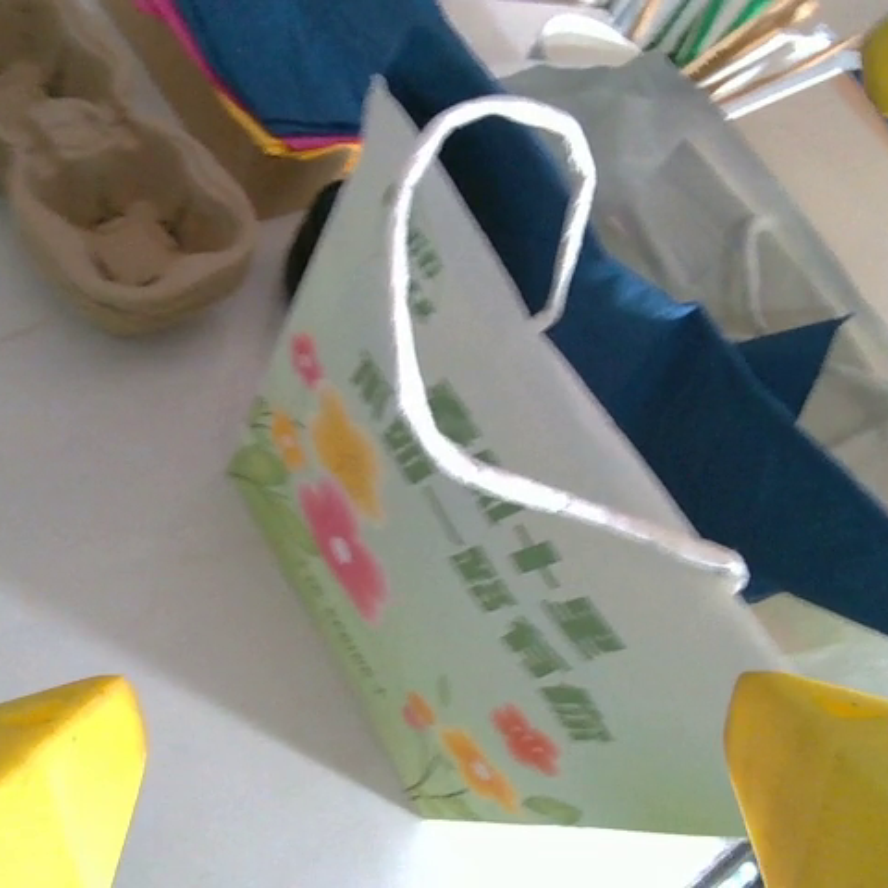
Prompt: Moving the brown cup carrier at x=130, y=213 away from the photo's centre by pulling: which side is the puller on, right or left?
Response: left

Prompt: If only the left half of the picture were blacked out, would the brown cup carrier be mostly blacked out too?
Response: yes

